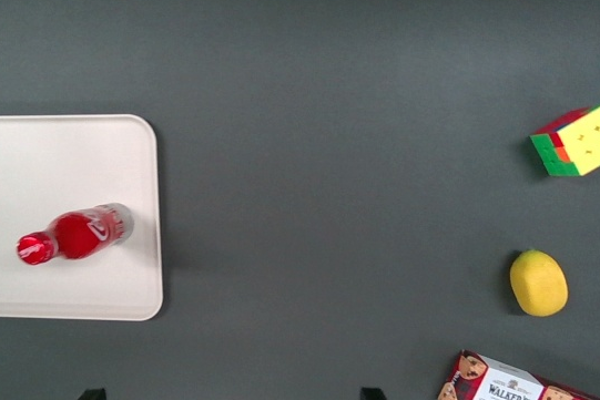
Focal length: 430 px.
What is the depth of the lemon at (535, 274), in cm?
50.2
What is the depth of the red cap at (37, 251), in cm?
41.5
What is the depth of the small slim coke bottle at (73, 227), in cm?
44.8
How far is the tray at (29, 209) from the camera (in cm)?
57.6
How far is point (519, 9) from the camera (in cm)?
48.3
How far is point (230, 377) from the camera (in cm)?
59.1
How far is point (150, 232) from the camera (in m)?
0.557
